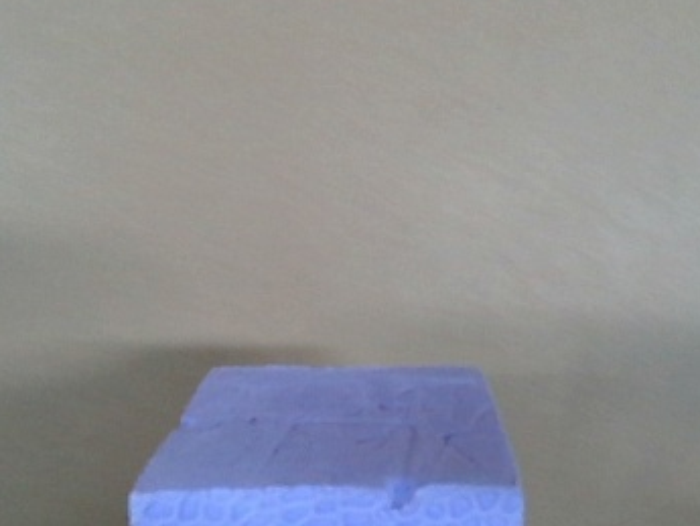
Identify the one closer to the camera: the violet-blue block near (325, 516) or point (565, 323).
The violet-blue block near (325, 516)

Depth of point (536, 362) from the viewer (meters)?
0.245 m

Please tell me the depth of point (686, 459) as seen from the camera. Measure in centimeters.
25.2 cm

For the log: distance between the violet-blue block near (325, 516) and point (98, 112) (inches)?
6.0 in

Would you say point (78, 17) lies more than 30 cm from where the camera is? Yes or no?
No

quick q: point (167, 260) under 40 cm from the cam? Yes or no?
Yes

